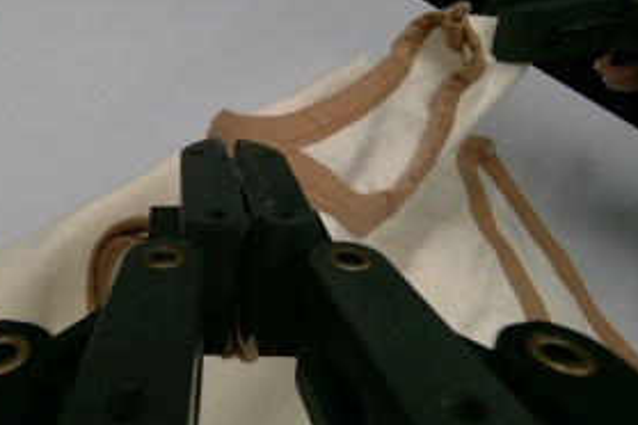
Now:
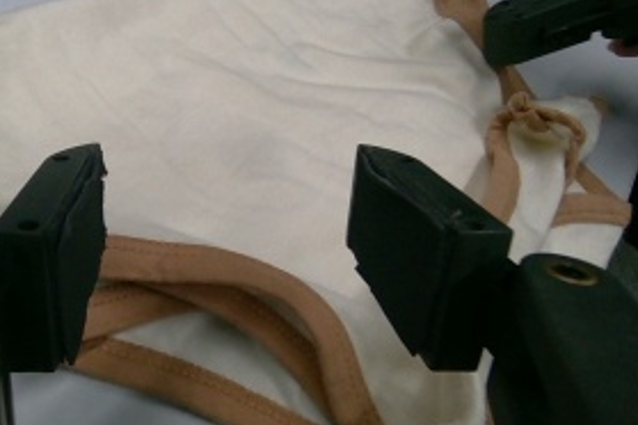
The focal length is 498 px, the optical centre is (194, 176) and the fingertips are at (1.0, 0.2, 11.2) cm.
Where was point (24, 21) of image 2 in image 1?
[64, 230]
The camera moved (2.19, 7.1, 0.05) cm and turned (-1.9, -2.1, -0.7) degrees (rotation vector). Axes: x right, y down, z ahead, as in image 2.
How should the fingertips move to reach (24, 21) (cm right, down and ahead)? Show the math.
In image 1: (64, 230)
Lens distortion: small
Without the rotation = (64, 230) rotated by (1.9, 2.1, 0.7) degrees = (83, 211)
Parallax in y = 211 - 21 = 190 px
Pixels from centre = 211 - 176 = 35 px
Depth = (focal length * move down - pixels from centre * move ahead) / parallax = (498 * 7.1 - 35 * 0.05) / 190 = (3535.8 - 1.75) / 190 = 3534.05 / 190 = 18.6 cm
Right of the camera = (x - centre x) * depth / focal length = (24 - 194) * 18.6 / 498 = -6.3 cm
Down from the camera = (y - centre y) * depth / focal length = (21 - 176) * 18.6 / 498 = -5.8 cm
Offset = (right, down, depth) - fingertips = (-6.3, -5.8, 18.6) - (1.0, 0.2, 11.2) = (-7.3, -6.0, 7.4) cm
Between the fingers? no
